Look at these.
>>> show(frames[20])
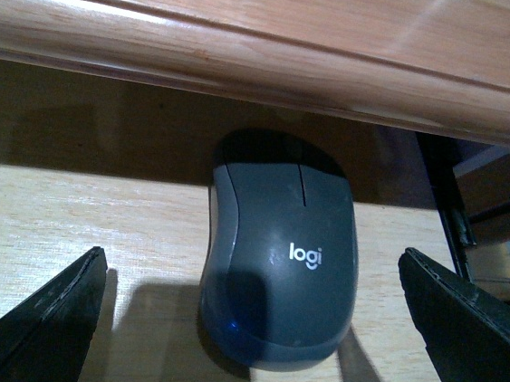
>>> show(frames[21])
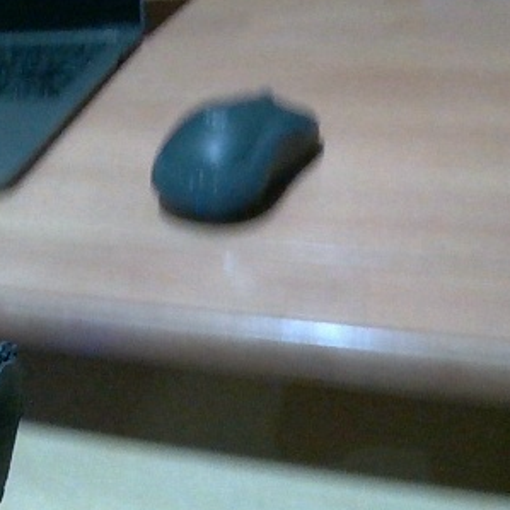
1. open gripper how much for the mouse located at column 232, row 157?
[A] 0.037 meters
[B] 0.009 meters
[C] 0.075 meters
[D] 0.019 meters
C
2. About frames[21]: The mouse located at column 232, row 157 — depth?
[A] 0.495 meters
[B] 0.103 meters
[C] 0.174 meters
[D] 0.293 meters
D
